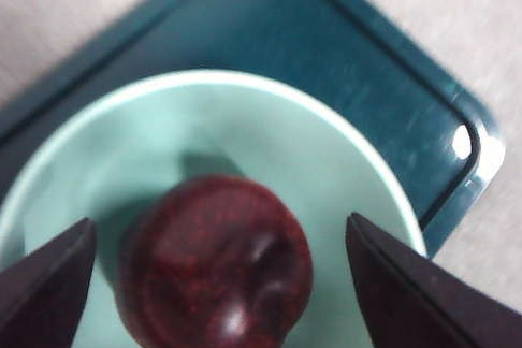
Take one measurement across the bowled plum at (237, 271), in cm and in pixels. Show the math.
Real size ≈ 5.8 cm
Edges: (118, 271), (312, 271)
Size in the image = 312 - 118 = 194 px
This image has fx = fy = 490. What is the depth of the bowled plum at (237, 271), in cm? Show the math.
Distance = focal length · real size / size in the image = 490 · 5.8 / 194 = 14.6 cm
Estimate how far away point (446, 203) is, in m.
0.21
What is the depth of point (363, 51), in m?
0.23
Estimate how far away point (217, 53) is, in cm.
21.8
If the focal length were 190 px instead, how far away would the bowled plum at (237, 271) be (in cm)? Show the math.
Distance = focal length · real size / size in the image = 190 · 5.8 / 194 = 5.7 cm
